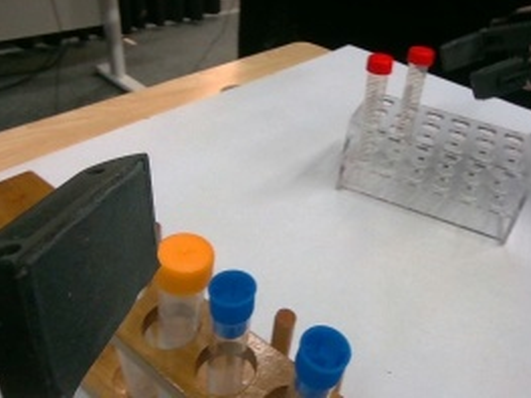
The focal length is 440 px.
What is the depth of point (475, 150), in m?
0.36
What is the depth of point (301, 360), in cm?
13.0
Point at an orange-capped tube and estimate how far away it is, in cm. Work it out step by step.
Location: (184, 251)
Edge pixels: (158, 290), (204, 290)
Size in pixels = 204 - 158 = 46 px
Physical size ~ 1.6 cm
Distance from the camera = focal length * physical size / size in pixels = 440 * 1.6 / 46 = 15.3 cm
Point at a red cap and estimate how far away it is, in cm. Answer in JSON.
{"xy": [380, 61], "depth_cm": 34.5}
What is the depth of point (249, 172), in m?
0.41
